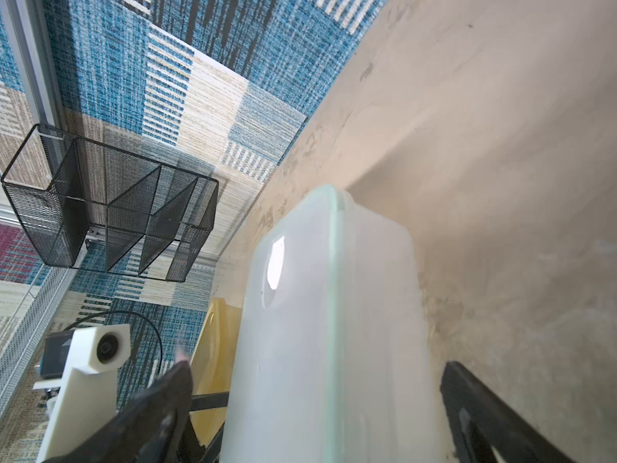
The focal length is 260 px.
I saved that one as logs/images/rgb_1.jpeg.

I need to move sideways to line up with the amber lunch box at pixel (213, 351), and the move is 4.8 inches left.
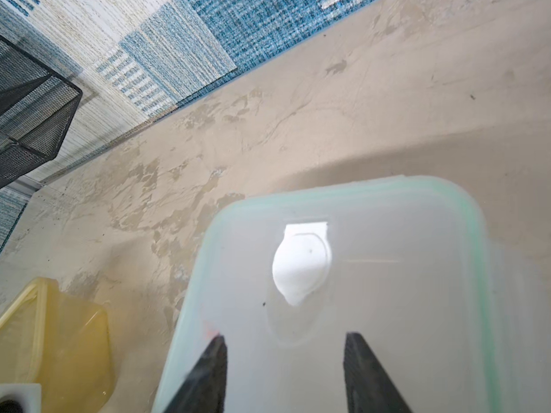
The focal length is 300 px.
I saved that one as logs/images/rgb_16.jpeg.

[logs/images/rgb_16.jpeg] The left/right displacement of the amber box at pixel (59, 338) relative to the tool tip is 7.4 inches left.
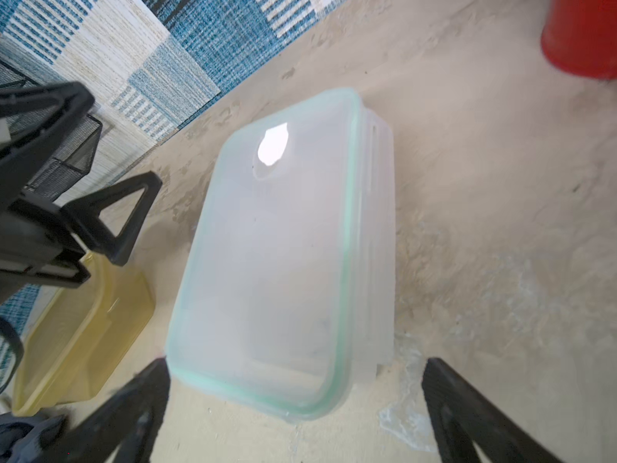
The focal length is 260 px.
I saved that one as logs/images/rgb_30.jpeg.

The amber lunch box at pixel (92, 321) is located 11.4 inches from the end effector's fingertips.
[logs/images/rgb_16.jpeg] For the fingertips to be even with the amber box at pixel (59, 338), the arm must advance 4.0 inches.
